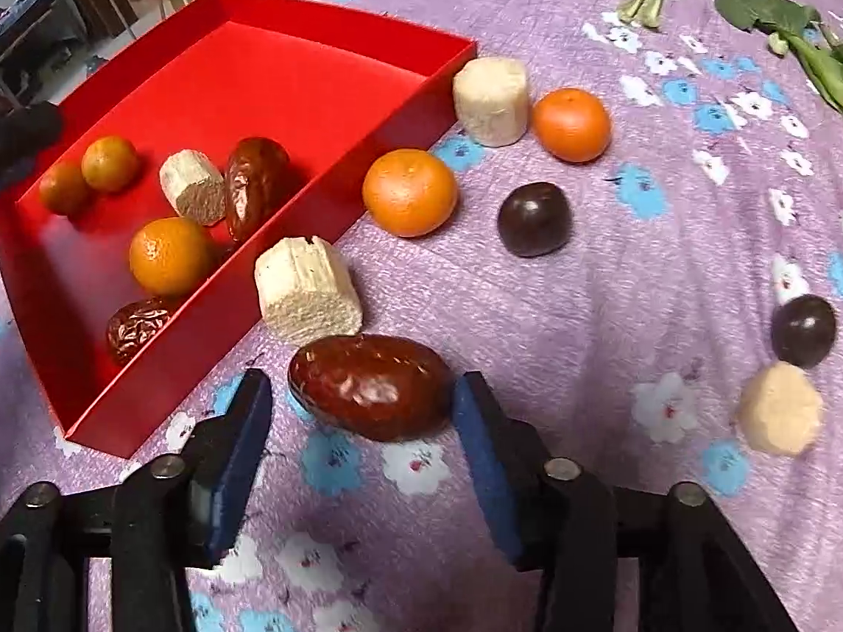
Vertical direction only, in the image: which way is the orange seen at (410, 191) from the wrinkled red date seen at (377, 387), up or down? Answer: up
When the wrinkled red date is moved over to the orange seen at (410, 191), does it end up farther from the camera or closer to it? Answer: farther
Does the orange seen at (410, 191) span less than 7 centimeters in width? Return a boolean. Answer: true
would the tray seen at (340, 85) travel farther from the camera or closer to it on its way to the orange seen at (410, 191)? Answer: closer
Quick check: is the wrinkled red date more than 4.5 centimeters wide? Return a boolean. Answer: false
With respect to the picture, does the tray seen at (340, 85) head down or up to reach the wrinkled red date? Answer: down
